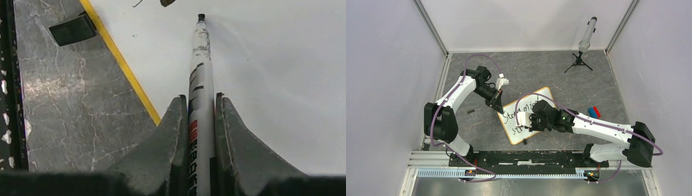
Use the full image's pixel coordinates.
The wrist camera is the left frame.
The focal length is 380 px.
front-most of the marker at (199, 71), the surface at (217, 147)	The surface at (217, 147)
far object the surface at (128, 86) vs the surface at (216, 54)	The surface at (128, 86)
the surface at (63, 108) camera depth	0.256 m
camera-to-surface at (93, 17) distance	0.221 m
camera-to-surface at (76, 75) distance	0.251 m
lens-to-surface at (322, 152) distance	0.192 m
